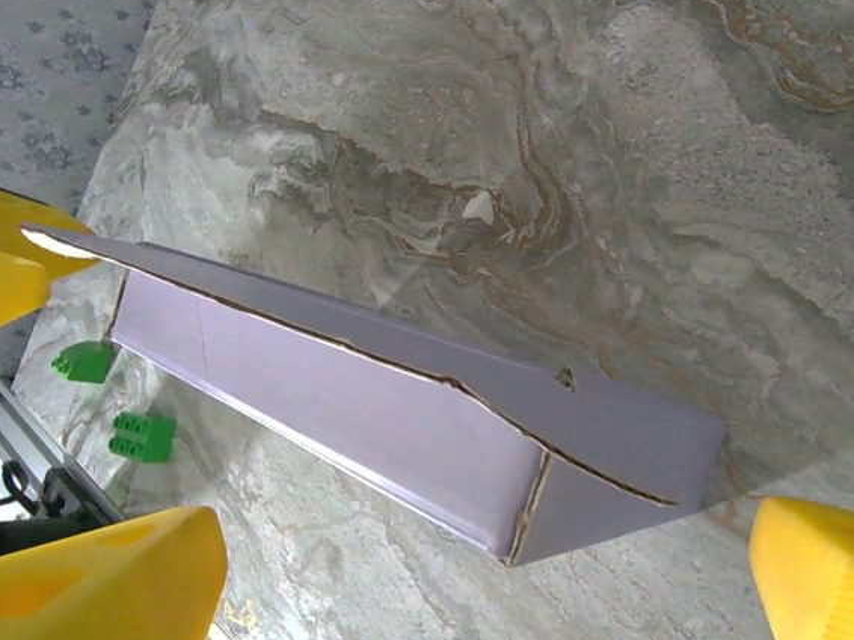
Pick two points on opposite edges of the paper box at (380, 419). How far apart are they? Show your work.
Actual span ≈ 22.8 cm
Endpoints: (118, 343), (695, 510)
Span in the image = √((695 − 118)² + (510 − 343)²) = 601 px
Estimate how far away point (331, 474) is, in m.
0.342
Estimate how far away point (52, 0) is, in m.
0.609
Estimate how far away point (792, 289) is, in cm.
23.0
